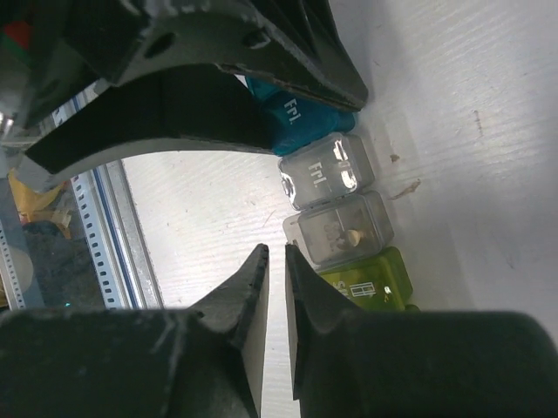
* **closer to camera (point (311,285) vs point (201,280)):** Point (311,285).
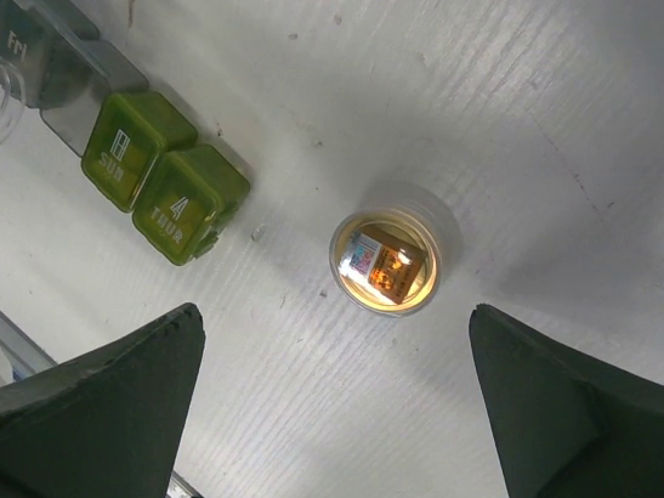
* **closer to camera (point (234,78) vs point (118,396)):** Point (118,396).
